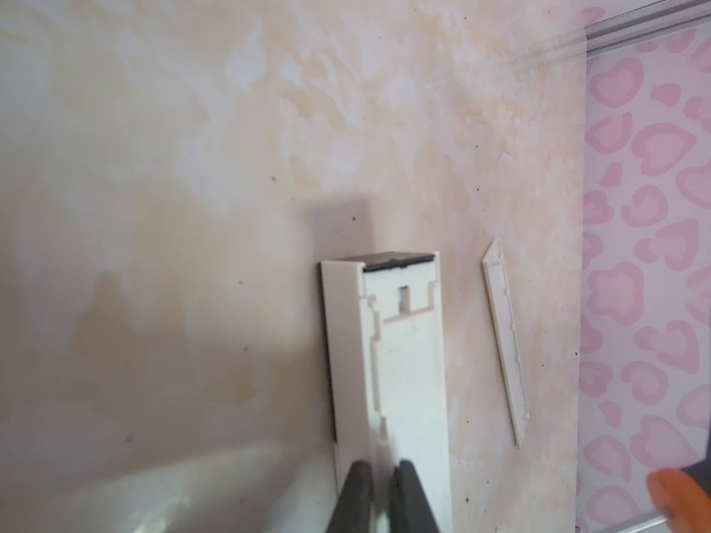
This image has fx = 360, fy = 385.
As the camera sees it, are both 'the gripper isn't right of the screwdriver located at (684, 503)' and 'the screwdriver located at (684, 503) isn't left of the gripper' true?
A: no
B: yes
B

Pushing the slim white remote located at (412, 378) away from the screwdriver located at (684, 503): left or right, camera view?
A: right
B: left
B

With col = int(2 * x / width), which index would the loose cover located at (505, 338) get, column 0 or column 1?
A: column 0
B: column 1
B

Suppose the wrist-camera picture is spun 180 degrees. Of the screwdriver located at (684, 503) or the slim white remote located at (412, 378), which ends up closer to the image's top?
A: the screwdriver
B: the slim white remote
A

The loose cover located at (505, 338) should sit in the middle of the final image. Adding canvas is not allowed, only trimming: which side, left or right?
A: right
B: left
B

